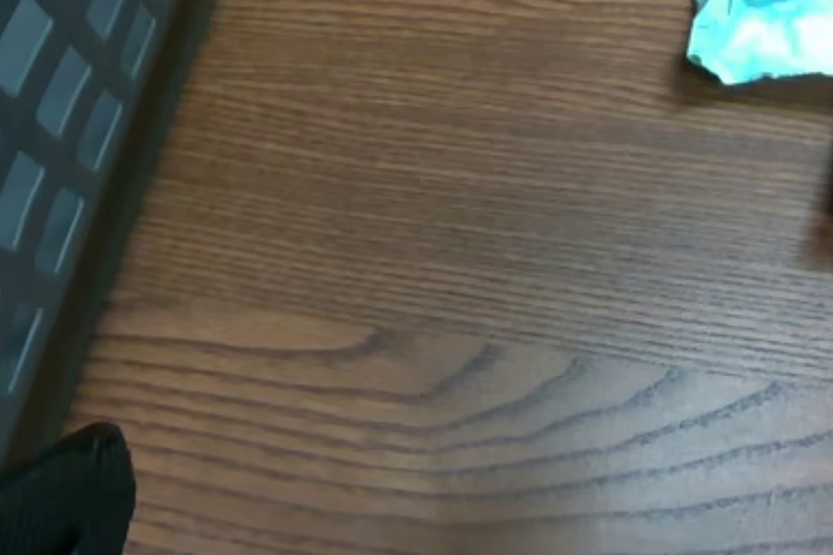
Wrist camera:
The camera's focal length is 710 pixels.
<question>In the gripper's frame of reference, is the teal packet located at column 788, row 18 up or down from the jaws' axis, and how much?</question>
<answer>1.0 inches up</answer>
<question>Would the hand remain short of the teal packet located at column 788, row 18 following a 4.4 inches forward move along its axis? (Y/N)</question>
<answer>Y</answer>
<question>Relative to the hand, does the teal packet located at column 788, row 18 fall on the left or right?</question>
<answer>Right</answer>
